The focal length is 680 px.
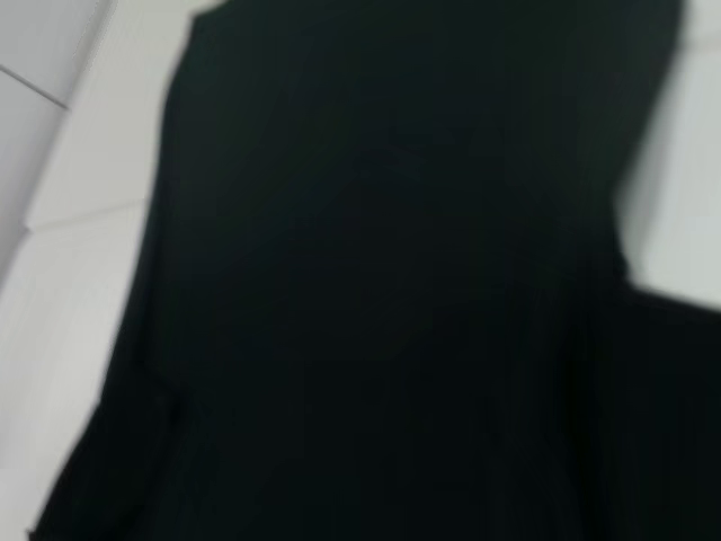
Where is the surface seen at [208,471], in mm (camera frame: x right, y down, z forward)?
(-109, 138, 473)

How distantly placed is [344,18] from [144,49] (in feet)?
1.33

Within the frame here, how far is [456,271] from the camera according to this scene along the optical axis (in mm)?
411

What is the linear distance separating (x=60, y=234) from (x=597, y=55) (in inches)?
25.68

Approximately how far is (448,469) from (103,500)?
0.30 meters

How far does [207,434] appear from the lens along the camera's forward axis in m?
0.49

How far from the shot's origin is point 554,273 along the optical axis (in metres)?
0.37

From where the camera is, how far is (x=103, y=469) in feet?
1.76

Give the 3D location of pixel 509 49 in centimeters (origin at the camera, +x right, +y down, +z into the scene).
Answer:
(9.6, -15.1, 46.4)

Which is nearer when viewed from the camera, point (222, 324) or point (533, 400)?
point (533, 400)

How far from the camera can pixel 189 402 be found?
518 mm

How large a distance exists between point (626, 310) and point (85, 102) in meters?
0.85

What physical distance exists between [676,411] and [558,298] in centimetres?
8.3

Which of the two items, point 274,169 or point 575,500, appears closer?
point 575,500

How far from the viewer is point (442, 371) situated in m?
0.39

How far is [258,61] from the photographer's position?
0.67m

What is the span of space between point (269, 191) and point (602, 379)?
33.2 centimetres

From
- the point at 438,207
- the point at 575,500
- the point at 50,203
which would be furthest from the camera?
the point at 50,203

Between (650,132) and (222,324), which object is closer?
(650,132)

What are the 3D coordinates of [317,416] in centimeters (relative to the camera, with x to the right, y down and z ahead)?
(-3.2, 9.2, 43.3)

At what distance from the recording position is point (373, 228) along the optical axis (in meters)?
0.47

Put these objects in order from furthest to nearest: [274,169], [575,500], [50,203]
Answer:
[50,203], [274,169], [575,500]

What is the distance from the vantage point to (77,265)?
0.76 m
